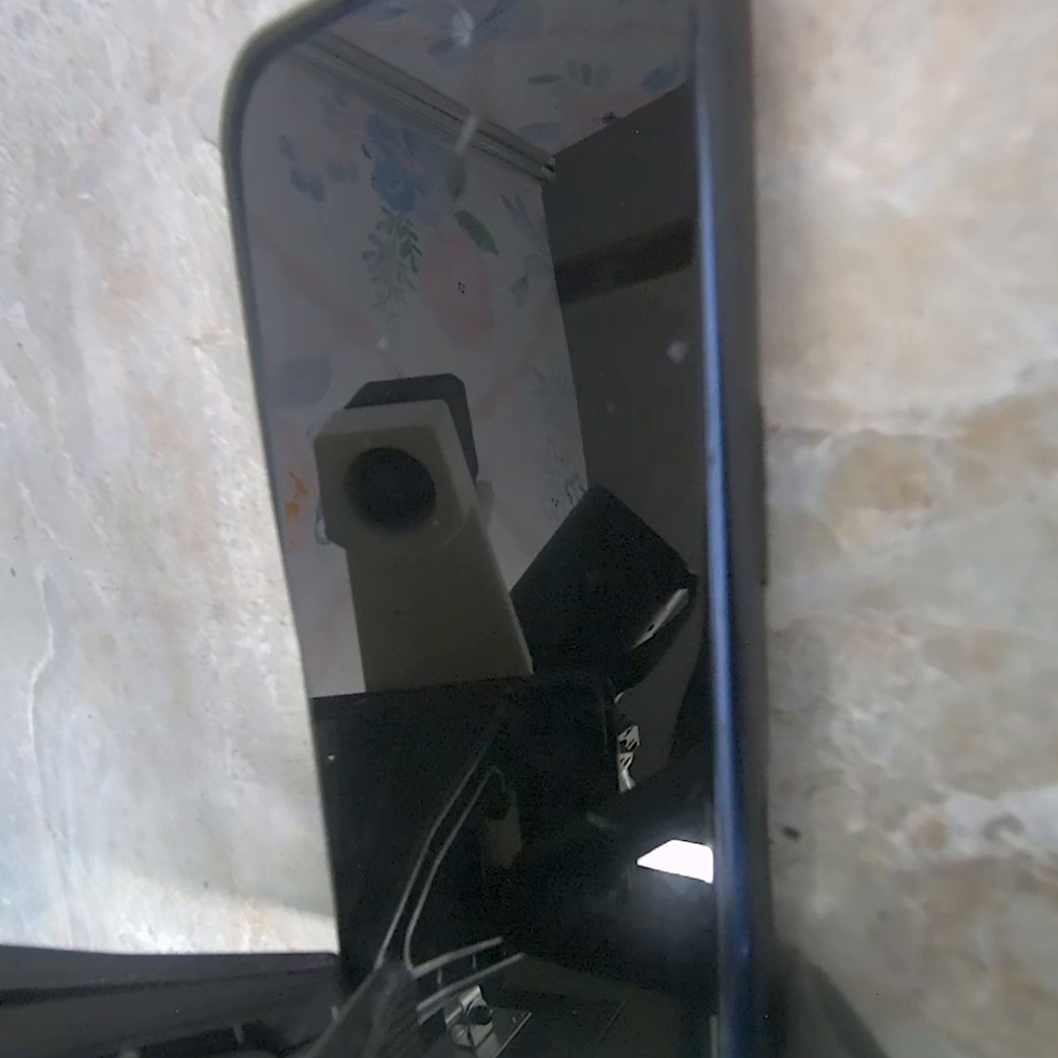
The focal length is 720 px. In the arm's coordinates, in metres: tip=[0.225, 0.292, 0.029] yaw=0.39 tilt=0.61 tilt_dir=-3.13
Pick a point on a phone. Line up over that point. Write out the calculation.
Phone: pixel (489, 140)
Spot straight below the gripper: (612, 978)
Gap right in the picture ≈ -0.021 m
Gap up in the picture ≈ 0.102 m
Picture right, in the arm's axes = (cos(yaw), sin(yaw)) = (cos(0.39), sin(0.39)) = (0.925, 0.380)
Picture up, in the arm's axes = (-sin(yaw), cos(yaw)) = (-0.380, 0.925)
Move = gap right × picture right + gap up × picture up = -0.021 × (0.925, 0.380) + 0.102 × (-0.380, 0.925) = (-0.058, 0.086) m
Goal = tip + move = (0.225, 0.292) + (-0.058, 0.086) = (0.167, 0.378) m
Length of the move = √((-0.058)² + 0.086²) = 0.104 m
Lined up before moving (within 0.02 m)? 0.104 ≥ 0.02, so no
